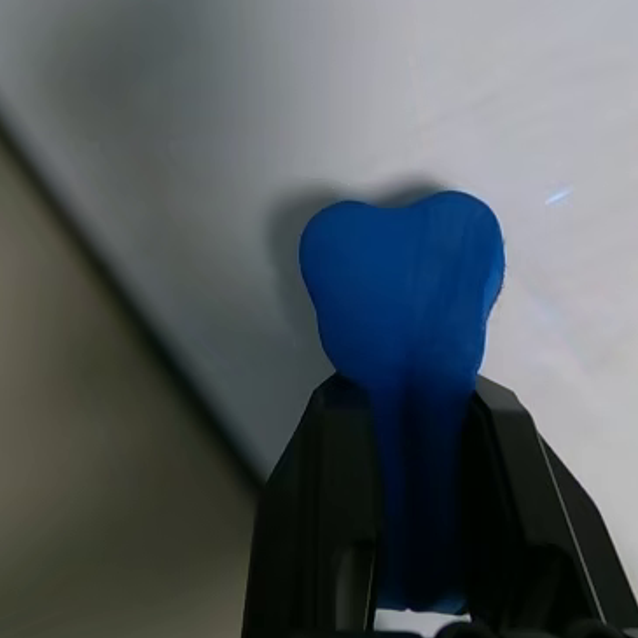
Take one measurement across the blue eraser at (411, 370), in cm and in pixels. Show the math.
Real size ≈ 7.0 cm
Edges: (397, 209), (434, 611)
Size in the image = sqrt((434 - 397)^2 + (611 - 209)^2) = 404 px
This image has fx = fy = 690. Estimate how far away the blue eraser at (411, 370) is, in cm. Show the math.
Depth = focal length * real size / size in the image = 690 * 7.0 / 404 = 12.0 cm
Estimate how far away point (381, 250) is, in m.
0.123
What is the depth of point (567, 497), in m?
0.096
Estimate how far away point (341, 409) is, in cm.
10.8
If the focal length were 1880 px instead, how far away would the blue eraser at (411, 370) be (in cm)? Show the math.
Depth = focal length * real size / size in the image = 1880 * 7.0 / 404 = 32.6 cm
